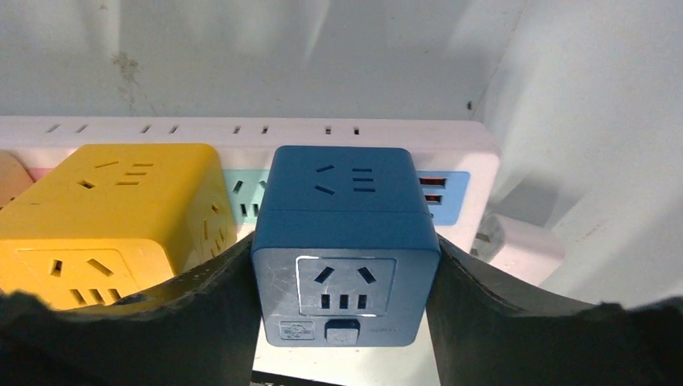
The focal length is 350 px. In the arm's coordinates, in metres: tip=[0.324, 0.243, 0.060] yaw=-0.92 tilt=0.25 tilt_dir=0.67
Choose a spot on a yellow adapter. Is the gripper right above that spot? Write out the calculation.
Yellow adapter: pixel (122, 220)
Where the gripper would land: (342, 235)
Offset right in the picture ≈ -0.067 m
Offset up in the picture ≈ 0.034 m
Picture right, in the arm's axes = (cos(yaw), sin(yaw)) = (cos(-0.92), sin(-0.92)) = (0.606, -0.796)
Picture up, in the arm's axes = (-sin(yaw), cos(yaw)) = (0.796, 0.606)
Move = offset right × picture right + offset up × picture up = -0.067 × (0.606, -0.796) + 0.034 × (0.796, 0.606) = (-0.014, 0.074) m
Goal = tip + move = (0.324, 0.243) + (-0.014, 0.074) = (0.310, 0.317) m
Length of the move = √((-0.014)² + 0.074²) = 0.075 m
Lined up (within 0.02 m)? 0.075 ≥ 0.02, so no
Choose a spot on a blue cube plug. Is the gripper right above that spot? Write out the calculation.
Blue cube plug: pixel (347, 253)
Where the gripper would land: (342, 235)
Offset right in the picture ≈ 0.003 m
Offset up in the picture ≈ 0.028 m, after correcting for the viewing angle (in raw pixels, the point is below the landing spot)
Picture right, in the arm's axes = (cos(yaw), sin(yaw)) = (cos(-0.92), sin(-0.92)) = (0.606, -0.796)
Picture up, in the arm's axes = (-sin(yaw), cos(yaw)) = (0.796, 0.606)
Move = offset right × picture right + offset up × picture up = 0.003 × (0.606, -0.796) + 0.028 × (0.796, 0.606) = (0.024, 0.015) m
Goal = tip + move = (0.324, 0.243) + (0.024, 0.015) = (0.348, 0.258) m
Length of the move = √(0.024² + 0.015²) = 0.028 m
Lined up (within 0.02 m)? 0.028 ≥ 0.02, so no
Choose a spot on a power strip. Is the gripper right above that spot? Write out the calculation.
Power strip: pixel (451, 146)
Where the gripper would land: (342, 235)
Offset right in the picture ≈ 0.049 m
Offset up in the picture ≈ 0.027 m
Picture right, in the arm's axes = (cos(yaw), sin(yaw)) = (cos(-0.92), sin(-0.92)) = (0.606, -0.796)
Picture up, in the arm's axes = (-sin(yaw), cos(yaw)) = (0.796, 0.606)
Move = offset right × picture right + offset up × picture up = 0.049 × (0.606, -0.796) + 0.027 × (0.796, 0.606) = (0.051, -0.023) m
Goal = tip + move = (0.324, 0.243) + (0.051, -0.023) = (0.375, 0.220) m
Length of the move = √(0.051² + (-0.023)²) = 0.056 m
Lined up (within 0.02 m)? 0.056 ≥ 0.02, so no
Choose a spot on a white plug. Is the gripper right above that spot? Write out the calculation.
White plug: pixel (515, 245)
Where the gripper would land: (342, 235)
Offset right in the picture ≈ 0.097 m
Offset up in the picture ≈ -0.038 m
Picture right, in the arm's axes = (cos(yaw), sin(yaw)) = (cos(-0.92), sin(-0.92)) = (0.606, -0.796)
Picture up, in the arm's axes = (-sin(yaw), cos(yaw)) = (0.796, 0.606)
Move = offset right × picture right + offset up × picture up = 0.097 × (0.606, -0.796) + (-0.038) × (0.796, 0.606) = (0.029, -0.100) m
Goal = tip + move = (0.324, 0.243) + (0.029, -0.100) = (0.353, 0.143) m
Length of the move = √(0.029² + (-0.100)²) = 0.104 m
Lined up (within 0.02 m)? 0.104 ≥ 0.02, so no
